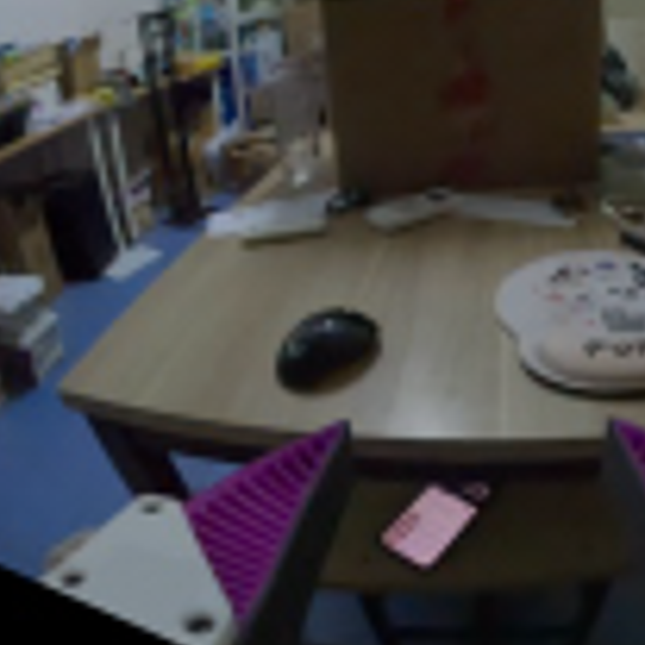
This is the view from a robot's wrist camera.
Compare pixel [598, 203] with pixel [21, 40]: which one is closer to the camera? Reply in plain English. Of pixel [598, 203] and pixel [21, 40], nearest the camera position is pixel [598, 203].
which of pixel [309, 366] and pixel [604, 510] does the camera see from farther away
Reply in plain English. Of pixel [309, 366] and pixel [604, 510], the more remote from the camera is pixel [604, 510].
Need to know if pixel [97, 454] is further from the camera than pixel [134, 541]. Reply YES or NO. YES
